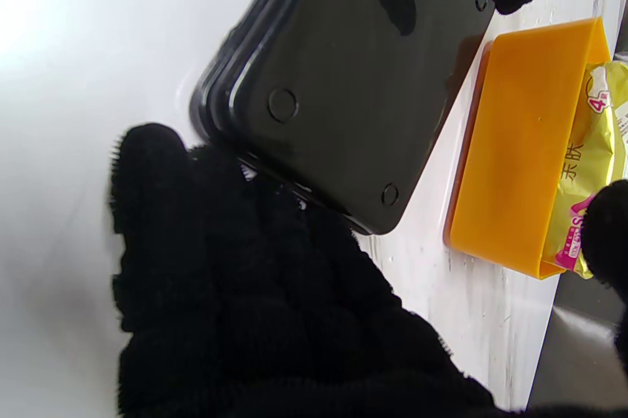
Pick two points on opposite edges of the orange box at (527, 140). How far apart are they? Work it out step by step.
True size ≈ 15.6 cm
Edge pixels: (501, 264), (552, 25)
Apparent size = √((552 - 501)² + (264 - 25)²) = 244 px
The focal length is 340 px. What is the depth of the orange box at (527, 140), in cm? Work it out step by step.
Distance from the camera = focal length × true size / apparent size = 340 × 15.6 / 244 = 21.7 cm
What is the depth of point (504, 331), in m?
0.377
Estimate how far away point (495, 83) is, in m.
0.231
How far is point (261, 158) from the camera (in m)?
0.101
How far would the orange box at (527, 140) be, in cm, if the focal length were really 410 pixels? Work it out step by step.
Distance from the camera = focal length × true size / apparent size = 410 × 15.6 / 244 = 26.2 cm
